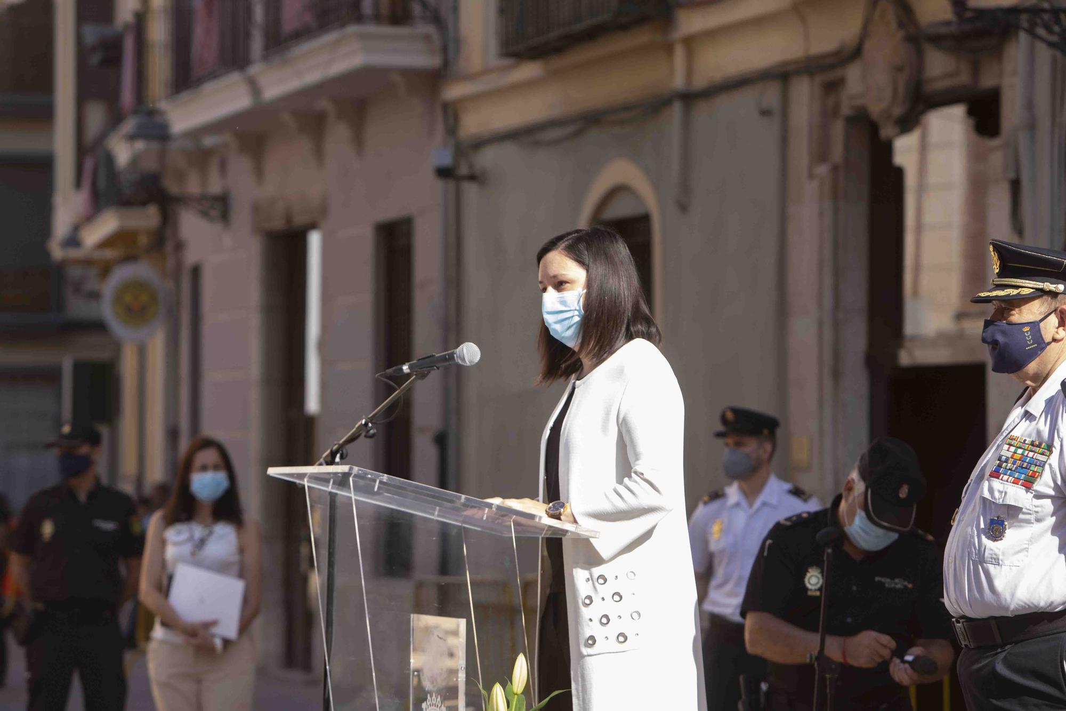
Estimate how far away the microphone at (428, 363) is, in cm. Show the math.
Opposite edges: (380, 373), (481, 356)
Real size across the view ≈ 24.4 cm
Size in the image = √((481 - 380)² + (373 - 356)²) = 102 px
Focal length ≈ 3470 px
Distance = focal length × real size / size in the image = 3470 × 24.4 / 102 = 830.1 cm
